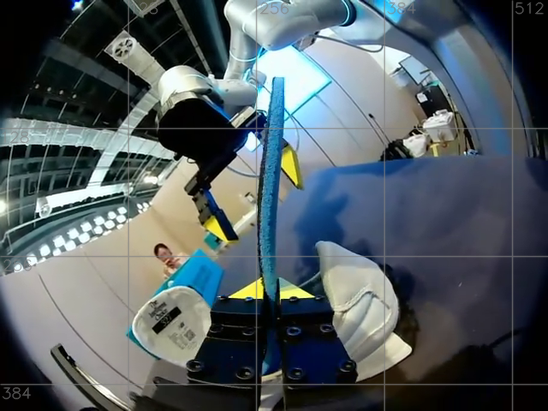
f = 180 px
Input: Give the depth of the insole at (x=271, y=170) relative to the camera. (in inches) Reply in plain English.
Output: Its depth is about 3.0 in.
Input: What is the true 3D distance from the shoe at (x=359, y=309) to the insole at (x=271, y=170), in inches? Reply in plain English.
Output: Approximately 3.6 in.
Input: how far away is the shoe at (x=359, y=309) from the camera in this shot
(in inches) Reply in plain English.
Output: 3.4 in or so.
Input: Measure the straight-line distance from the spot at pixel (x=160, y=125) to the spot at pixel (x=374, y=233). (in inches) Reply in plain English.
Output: I'd say 12.6 in.
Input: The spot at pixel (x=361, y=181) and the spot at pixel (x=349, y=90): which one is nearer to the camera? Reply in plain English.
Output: Closer: the spot at pixel (x=361, y=181)
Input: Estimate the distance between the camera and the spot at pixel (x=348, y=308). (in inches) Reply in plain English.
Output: The depth is 3.4 in.
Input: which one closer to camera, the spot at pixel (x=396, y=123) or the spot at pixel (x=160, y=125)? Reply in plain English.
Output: It looks like the spot at pixel (x=160, y=125) is nearer.
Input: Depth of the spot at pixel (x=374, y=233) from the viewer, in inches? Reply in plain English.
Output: Approximately 10.1 in.
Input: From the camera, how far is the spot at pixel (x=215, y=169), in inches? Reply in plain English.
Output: 8.4 in, roughly.
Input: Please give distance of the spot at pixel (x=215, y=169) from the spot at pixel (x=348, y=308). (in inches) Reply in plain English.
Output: They're about 7.9 in apart.
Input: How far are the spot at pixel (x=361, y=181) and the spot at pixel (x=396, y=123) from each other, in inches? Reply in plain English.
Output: Straight line: 93.0 in.
